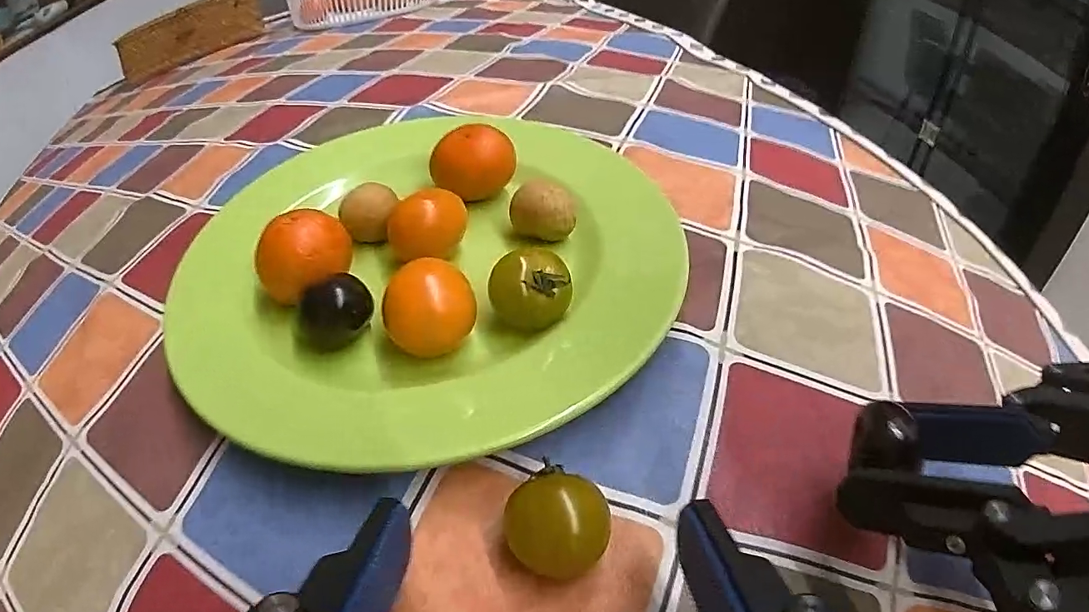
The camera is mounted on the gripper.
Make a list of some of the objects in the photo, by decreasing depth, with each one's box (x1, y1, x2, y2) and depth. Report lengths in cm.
- orange tomato: [429, 123, 517, 202]; 21.2 cm
- orange tomato: [387, 187, 467, 262]; 18.6 cm
- orange tomato: [254, 209, 352, 306]; 16.8 cm
- green tomato: [487, 246, 573, 332]; 16.5 cm
- black round fruit: [298, 273, 374, 350]; 16.1 cm
- green plate: [164, 117, 687, 472]; 16.0 cm
- orange tomato: [382, 257, 477, 358]; 15.6 cm
- green tomato: [503, 464, 611, 580]; 12.1 cm
- black round fruit: [848, 401, 922, 472]; 11.6 cm

